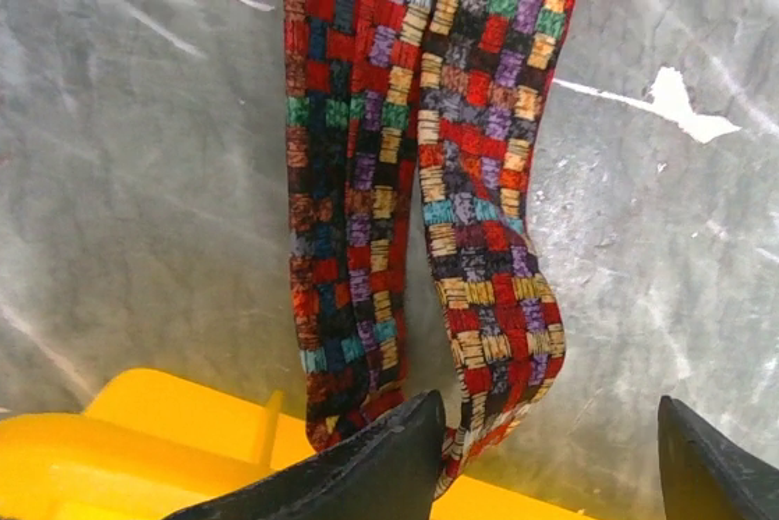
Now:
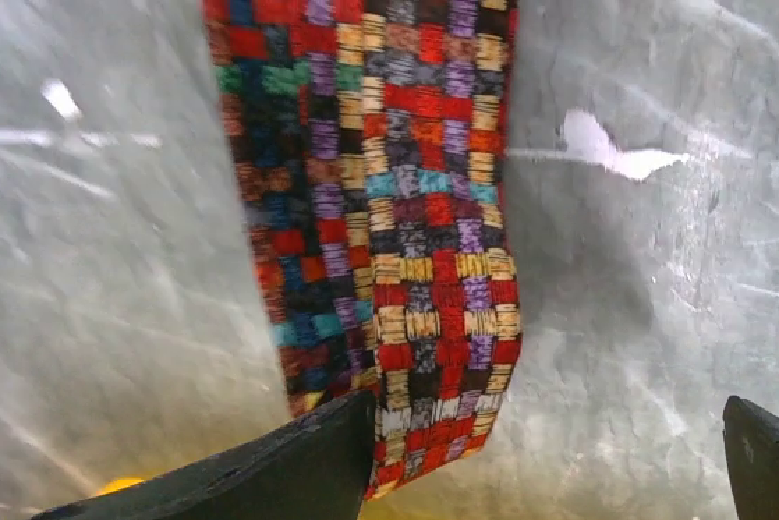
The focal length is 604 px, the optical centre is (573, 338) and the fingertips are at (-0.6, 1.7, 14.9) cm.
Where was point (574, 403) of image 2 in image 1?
[605, 340]
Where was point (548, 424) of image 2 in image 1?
[579, 358]
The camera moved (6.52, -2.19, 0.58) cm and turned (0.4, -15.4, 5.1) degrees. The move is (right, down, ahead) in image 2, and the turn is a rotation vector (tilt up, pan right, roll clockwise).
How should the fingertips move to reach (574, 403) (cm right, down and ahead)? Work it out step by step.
In image 1: (605, 340)
Lens distortion: small
Without the rotation = (605, 340) rotated by (-0.4, 15.4, -5.1) degrees = (774, 334)
Shift in x = 774 - 574 = 200 px
Pixels from centre = 774 - 573 = 201 px
Depth = (focal length * move right - pixels from centre * move ahead) / shift = (604 * 6.52 - 201 * 0.58) / 200 = (3938.08 - 116.58) / 200 = 3821.5 / 200 = 19.1 cm
Right of the camera = (x - centre x) * depth / focal length = (574 - 573) * 19.1 / 604 = 0.0 cm
Down from the camera = (y - centre y) * depth / focal length = (403 - 338) * 19.1 / 604 = 2.1 cm
Offset = (right, down, depth) - fingertips = (0.0, 2.1, 19.1) - (-0.6, 1.7, 14.9) = (0.6, 0.4, 4.2) cm
Is that point where the fingertips would close? no
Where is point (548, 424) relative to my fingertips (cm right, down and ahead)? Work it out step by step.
In image 1: (579, 358)
Lens distortion: small
Without the rotation = (579, 358) rotated by (-0.4, 15.4, -5.1) degrees = (748, 355)
Shift in x = 748 - 548 = 200 px
Pixels from centre = 748 - 573 = 175 px
Depth = (focal length * move right - pixels from centre * move ahead) / shift = (604 * 6.52 - 175 * 0.58) / 200 = (3938.08 - 101.5) / 200 = 3836.58 / 200 = 19.2 cm
Right of the camera = (x - centre x) * depth / focal length = (548 - 573) * 19.2 / 604 = -0.8 cm
Down from the camera = (y - centre y) * depth / focal length = (424 - 338) * 19.2 / 604 = 2.7 cm
Offset = (right, down, depth) - fingertips = (-0.8, 2.7, 19.2) - (-0.6, 1.7, 14.9) = (-0.2, 1.0, 4.3) cm
Is that point where the fingertips would close? no
